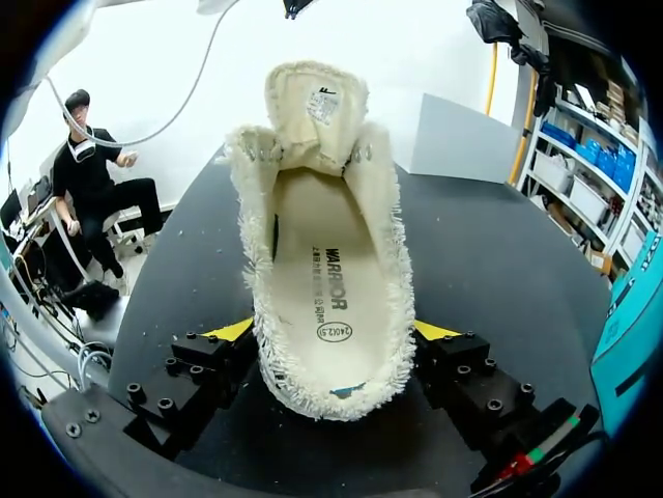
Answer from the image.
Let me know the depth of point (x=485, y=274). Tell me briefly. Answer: The depth of point (x=485, y=274) is 17 centimeters.
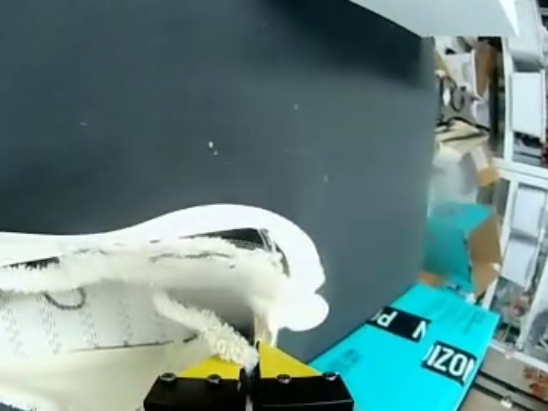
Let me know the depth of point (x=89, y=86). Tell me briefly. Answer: The depth of point (x=89, y=86) is 15 centimeters.
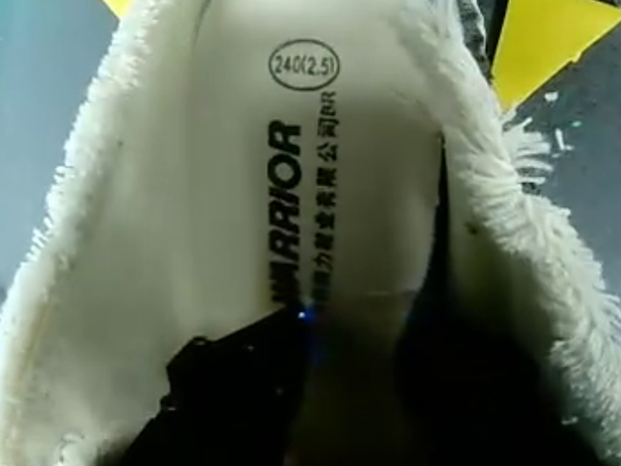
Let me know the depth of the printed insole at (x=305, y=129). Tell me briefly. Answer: The depth of the printed insole at (x=305, y=129) is 9 centimeters.
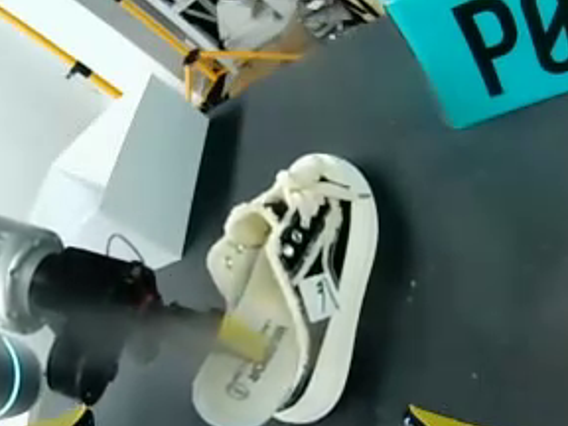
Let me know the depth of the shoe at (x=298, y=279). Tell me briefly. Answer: The depth of the shoe at (x=298, y=279) is 31 centimeters.
